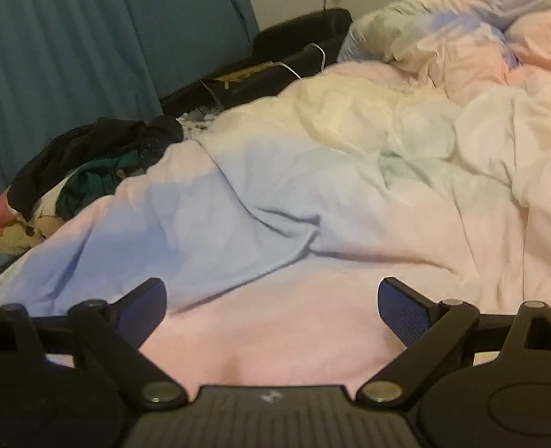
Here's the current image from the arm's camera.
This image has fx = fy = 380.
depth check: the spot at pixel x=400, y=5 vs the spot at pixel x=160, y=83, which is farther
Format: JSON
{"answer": "spot at pixel x=160, y=83"}
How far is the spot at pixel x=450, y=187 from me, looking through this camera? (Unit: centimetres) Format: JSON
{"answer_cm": 27.2}
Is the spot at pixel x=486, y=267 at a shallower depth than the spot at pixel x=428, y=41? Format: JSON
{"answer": true}
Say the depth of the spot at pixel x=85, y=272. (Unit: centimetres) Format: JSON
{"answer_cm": 36.3}
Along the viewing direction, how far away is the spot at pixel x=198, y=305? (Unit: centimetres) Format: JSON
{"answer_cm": 27.1}
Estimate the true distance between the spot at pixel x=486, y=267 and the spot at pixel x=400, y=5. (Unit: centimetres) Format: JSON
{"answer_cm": 59.9}
